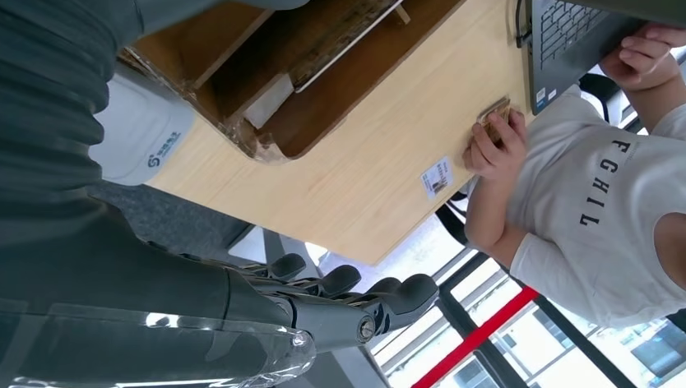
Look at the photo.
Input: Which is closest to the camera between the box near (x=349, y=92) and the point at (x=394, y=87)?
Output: box near (x=349, y=92)
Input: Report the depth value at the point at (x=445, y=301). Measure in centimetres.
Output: 360.6
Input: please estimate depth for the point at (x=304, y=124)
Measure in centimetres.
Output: 19.9
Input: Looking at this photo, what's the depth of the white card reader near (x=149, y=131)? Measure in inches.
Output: 10.0
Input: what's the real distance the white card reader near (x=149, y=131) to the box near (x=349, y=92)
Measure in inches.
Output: 6.2
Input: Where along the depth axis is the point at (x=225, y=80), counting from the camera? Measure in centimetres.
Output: 19.3
